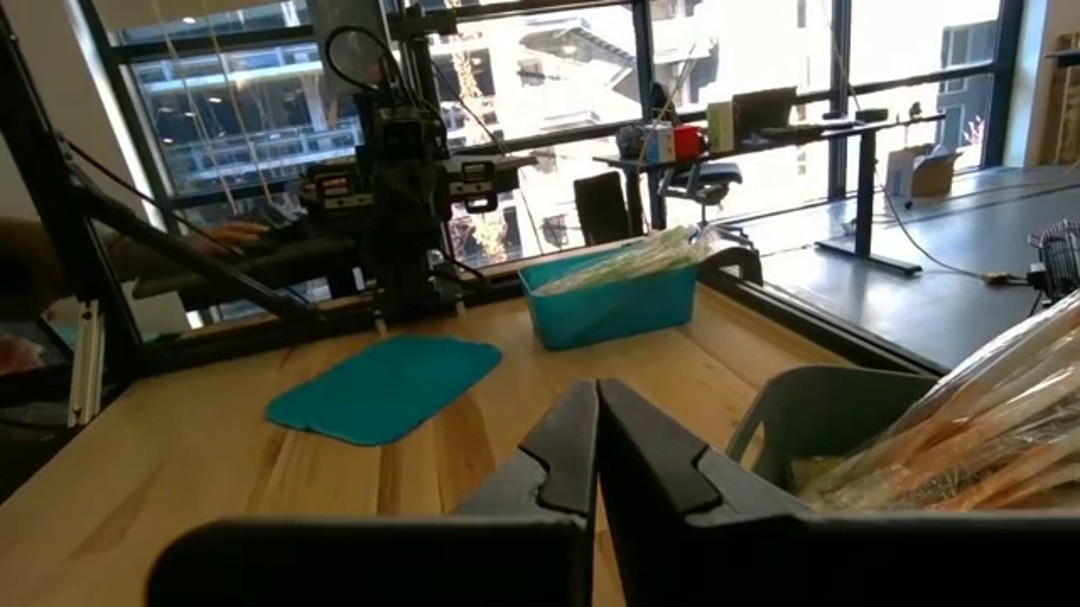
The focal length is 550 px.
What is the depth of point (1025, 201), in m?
3.72
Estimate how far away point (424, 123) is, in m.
0.57
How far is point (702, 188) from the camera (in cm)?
334.6
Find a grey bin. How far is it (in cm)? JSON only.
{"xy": [827, 407], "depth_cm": 31.4}
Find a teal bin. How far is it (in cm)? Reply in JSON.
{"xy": [613, 311], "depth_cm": 57.9}
